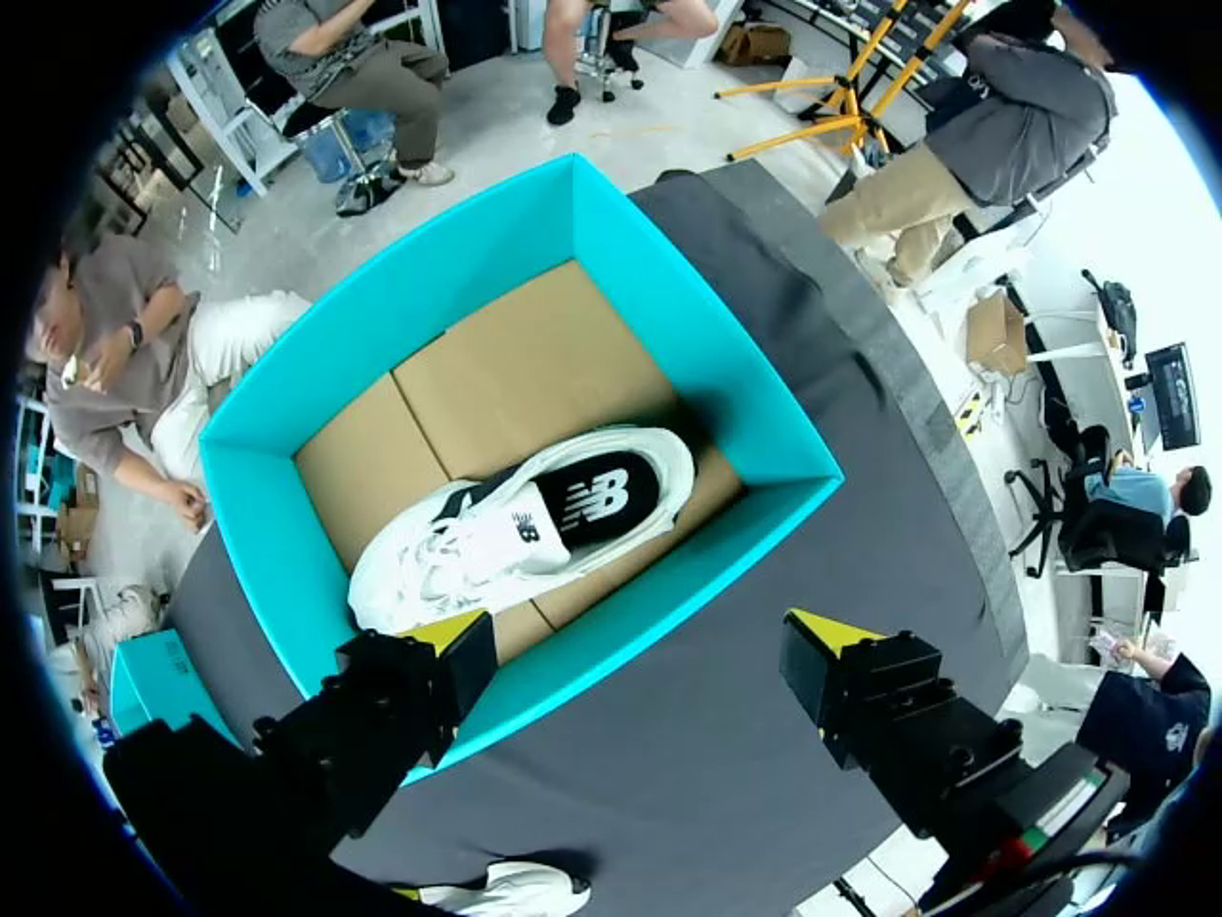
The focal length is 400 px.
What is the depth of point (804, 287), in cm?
38.5
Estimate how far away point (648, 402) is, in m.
0.35
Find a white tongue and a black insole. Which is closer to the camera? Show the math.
White tongue: pixel (516, 533), depth ~ 23.1 cm
Black insole: pixel (600, 495), depth ~ 29.1 cm
Depths: 23.1 < 29.1
Answer: white tongue
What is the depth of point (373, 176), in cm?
102.8
